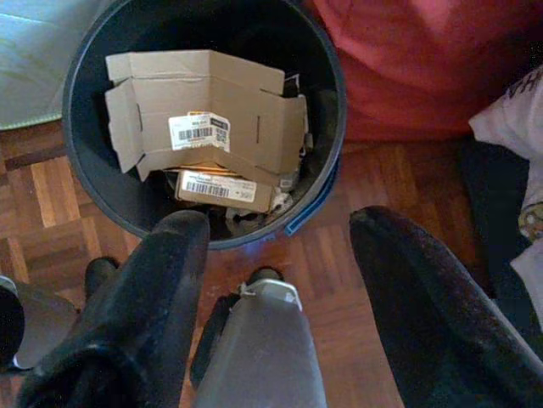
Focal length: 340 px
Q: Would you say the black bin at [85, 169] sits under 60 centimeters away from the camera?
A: Yes.
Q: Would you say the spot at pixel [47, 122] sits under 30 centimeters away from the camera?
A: No.
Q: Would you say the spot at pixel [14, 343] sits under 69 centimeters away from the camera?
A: Yes.
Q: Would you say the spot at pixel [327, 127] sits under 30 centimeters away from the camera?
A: No.
